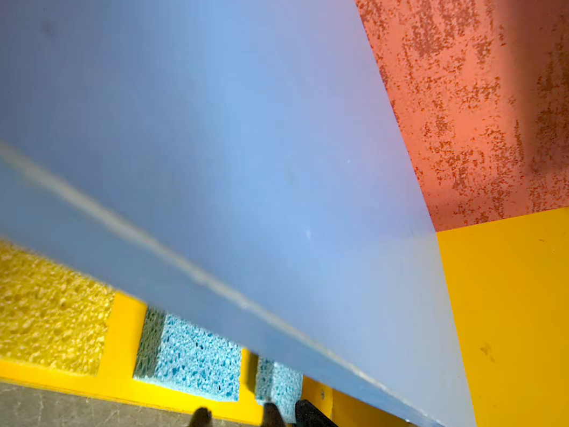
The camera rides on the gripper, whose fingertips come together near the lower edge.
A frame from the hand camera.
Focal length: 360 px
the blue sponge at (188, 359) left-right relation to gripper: Left.
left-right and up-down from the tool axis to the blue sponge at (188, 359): 1.1 inches left, 2.7 inches down.
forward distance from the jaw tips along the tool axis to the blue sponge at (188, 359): 3.3 inches.
